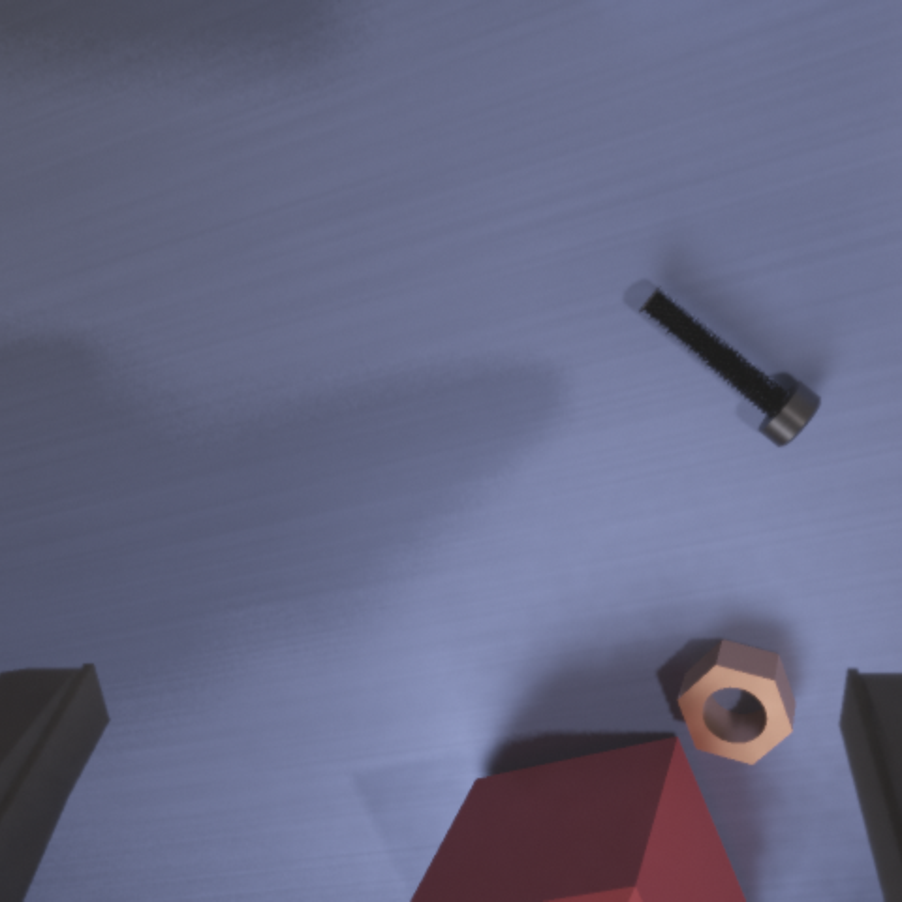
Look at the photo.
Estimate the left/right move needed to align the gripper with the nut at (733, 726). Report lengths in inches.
1.3 inches to the right.

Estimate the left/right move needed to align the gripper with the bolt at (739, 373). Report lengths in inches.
1.2 inches to the right.

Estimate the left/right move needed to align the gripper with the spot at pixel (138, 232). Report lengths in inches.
2.5 inches to the left.

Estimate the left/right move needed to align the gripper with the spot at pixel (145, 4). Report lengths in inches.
2.3 inches to the left.

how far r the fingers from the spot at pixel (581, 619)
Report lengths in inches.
Around 3.9 inches.

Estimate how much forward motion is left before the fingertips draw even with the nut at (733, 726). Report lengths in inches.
Around 2.7 inches.

